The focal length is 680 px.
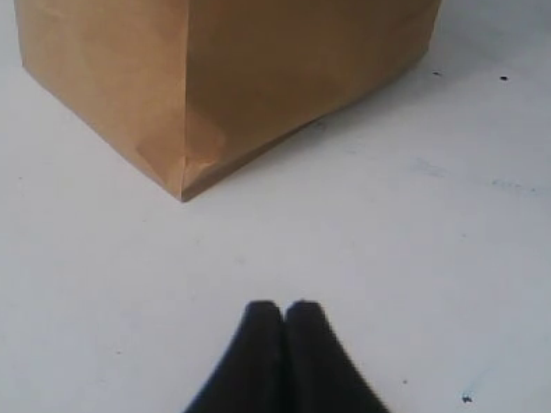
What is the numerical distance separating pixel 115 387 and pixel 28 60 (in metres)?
0.19

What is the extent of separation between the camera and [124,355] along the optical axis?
0.26m

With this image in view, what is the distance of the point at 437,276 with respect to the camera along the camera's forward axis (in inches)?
12.20

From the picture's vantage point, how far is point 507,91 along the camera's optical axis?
1.395 feet

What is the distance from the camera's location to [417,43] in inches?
15.50

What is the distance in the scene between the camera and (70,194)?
12.18 inches

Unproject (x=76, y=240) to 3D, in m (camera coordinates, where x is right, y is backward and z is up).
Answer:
(-0.084, -0.291, -0.014)

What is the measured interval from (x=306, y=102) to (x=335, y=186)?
1.73 inches

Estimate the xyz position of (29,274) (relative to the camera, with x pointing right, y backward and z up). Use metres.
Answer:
(-0.098, -0.276, -0.027)

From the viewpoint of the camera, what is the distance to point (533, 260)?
32.6 centimetres

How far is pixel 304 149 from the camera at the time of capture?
35.7 cm

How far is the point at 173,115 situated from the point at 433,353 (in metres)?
0.14

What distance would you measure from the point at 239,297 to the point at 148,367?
48 millimetres

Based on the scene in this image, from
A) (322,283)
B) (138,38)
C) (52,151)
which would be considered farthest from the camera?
(52,151)

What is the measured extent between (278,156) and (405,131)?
0.261 ft

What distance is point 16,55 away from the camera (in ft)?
1.24

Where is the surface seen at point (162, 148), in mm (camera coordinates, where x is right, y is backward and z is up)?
(-50, -301, 26)

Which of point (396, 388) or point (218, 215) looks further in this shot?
point (218, 215)

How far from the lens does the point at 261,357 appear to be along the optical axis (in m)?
0.10

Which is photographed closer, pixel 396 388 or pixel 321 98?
pixel 396 388

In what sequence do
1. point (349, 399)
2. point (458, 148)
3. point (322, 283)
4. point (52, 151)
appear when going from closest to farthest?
point (349, 399) < point (322, 283) < point (52, 151) < point (458, 148)

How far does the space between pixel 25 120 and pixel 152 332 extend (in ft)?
0.46
